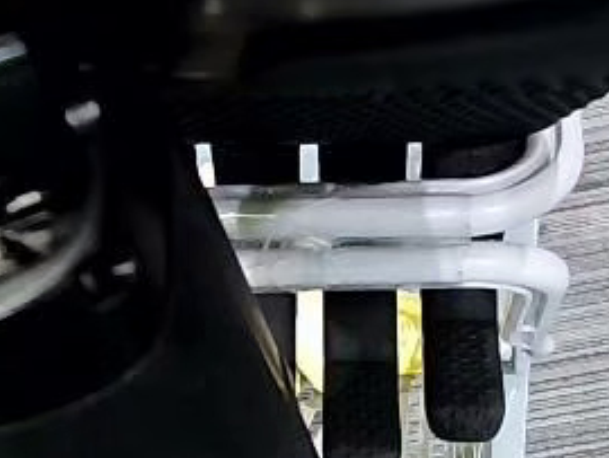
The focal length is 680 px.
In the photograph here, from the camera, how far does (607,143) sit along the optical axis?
690mm

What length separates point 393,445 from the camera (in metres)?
0.120

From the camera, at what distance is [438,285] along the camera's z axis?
11.4 cm

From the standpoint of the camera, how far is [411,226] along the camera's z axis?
0.350 ft

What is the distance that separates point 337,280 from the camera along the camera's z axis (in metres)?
0.110

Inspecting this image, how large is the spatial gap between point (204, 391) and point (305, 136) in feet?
0.101

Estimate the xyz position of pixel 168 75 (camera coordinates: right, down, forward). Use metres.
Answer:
(-0.011, -0.012, 0.059)

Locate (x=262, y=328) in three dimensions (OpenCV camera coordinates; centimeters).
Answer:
(-0.4, 1.0, 7.1)

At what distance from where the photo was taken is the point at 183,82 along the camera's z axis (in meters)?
0.059

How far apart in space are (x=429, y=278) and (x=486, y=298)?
0.014 metres

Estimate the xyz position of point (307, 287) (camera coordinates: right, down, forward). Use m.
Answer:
(0.001, 0.010, 0.112)

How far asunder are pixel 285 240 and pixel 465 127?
4.2 cm

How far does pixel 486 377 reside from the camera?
0.118 meters

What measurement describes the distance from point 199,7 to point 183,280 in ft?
0.068

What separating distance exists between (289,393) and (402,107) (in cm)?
3.3

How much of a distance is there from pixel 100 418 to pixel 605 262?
66.5cm

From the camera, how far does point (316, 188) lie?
0.109m

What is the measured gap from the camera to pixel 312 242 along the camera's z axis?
109mm
